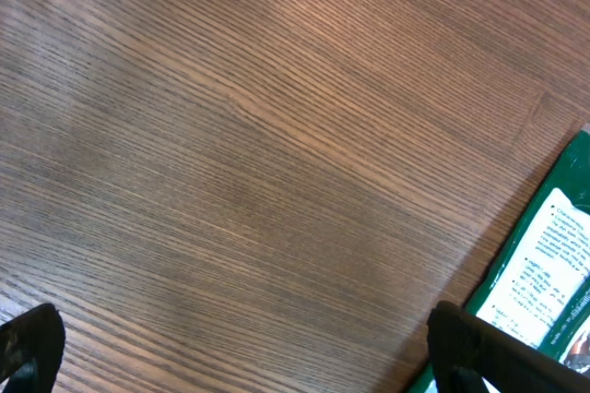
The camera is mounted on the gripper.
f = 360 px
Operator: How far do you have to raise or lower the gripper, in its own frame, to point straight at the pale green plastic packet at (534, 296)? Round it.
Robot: 8 centimeters down
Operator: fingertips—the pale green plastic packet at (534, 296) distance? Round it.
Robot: 23 centimeters
